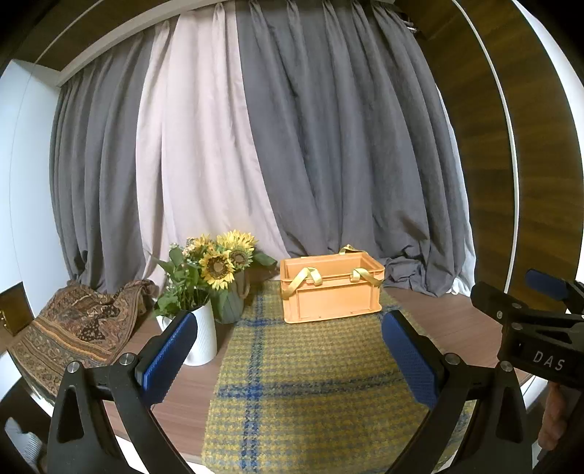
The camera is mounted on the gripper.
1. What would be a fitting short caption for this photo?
Sunflowers and a crate by curtains
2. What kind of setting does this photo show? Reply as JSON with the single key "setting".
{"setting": "indoor room with curtains"}
3. Hey, which is nearer the camera, the spot at (408, 141) or the point at (183, 401)?
The point at (183, 401)
4. what is distance of the orange plastic crate at (330, 290) to the camera
[inches]
Roughly 23.4 inches
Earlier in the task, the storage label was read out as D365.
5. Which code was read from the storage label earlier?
The storage label was read as D365.
6. Tell me the distance from the viewpoint to the yellow-and-blue plaid cloth at (303, 379). [inches]
Roughly 15.8 inches
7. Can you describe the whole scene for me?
Tall grey and pale pink curtains hang behind a brown wood-look surface. On it are a patterned pillow, sunflowers with green leaves, a white pot and an orange crate with yellow handles sitting on a plaid cloth. Black gripper parts with blue pads reach in from the bottom and right edges.
